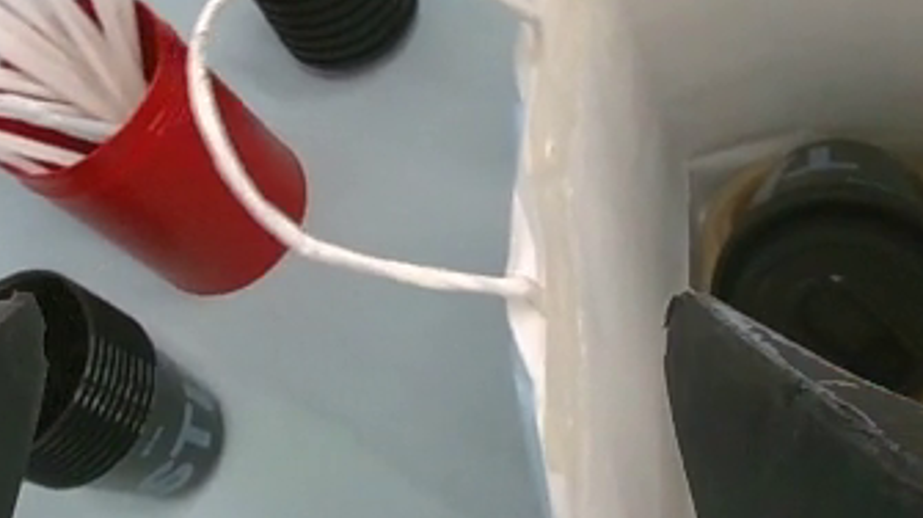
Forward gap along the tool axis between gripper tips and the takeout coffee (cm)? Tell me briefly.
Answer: 13.6cm forward.
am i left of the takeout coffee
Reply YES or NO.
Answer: YES
